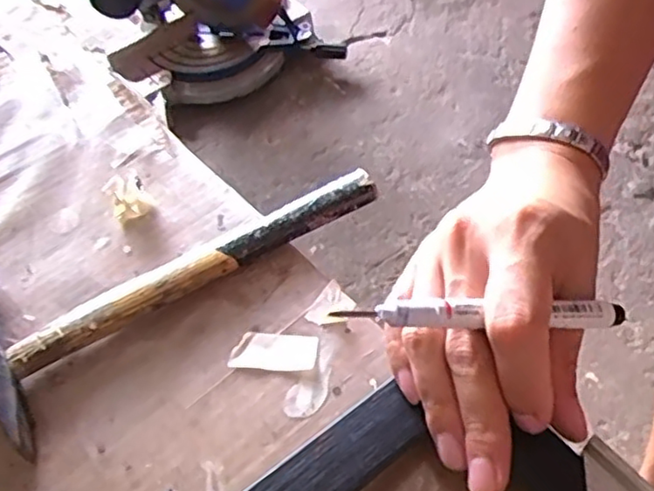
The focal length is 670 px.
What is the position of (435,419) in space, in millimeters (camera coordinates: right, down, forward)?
(41, 66, 252)

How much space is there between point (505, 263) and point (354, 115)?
1.322 m

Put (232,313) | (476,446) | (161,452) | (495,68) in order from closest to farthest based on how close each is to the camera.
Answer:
(476,446) → (161,452) → (232,313) → (495,68)

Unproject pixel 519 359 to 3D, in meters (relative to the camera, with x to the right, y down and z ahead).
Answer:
(0.067, 0.040, 0.229)

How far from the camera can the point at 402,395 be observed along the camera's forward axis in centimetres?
26.8

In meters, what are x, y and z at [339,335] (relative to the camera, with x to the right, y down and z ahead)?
(0.006, 0.041, 0.307)

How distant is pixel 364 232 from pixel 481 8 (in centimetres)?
83.3

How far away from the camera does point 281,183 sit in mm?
1466

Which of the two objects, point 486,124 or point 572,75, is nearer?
point 572,75

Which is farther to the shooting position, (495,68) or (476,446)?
(495,68)

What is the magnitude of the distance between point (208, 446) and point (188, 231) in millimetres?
118

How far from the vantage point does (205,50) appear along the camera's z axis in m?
1.568

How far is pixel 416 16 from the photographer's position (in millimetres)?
1749

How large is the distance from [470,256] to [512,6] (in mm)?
1712

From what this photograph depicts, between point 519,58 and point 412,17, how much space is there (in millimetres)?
305

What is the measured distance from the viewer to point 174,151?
0.390 m

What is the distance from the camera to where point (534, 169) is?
1.003 feet

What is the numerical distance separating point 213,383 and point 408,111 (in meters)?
1.292

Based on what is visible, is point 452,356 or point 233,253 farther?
point 233,253

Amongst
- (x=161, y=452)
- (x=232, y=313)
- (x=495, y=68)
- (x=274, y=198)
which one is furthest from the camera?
(x=495, y=68)

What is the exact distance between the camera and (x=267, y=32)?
1.553m

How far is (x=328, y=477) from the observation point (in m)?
0.249

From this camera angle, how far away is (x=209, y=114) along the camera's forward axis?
1.525 metres
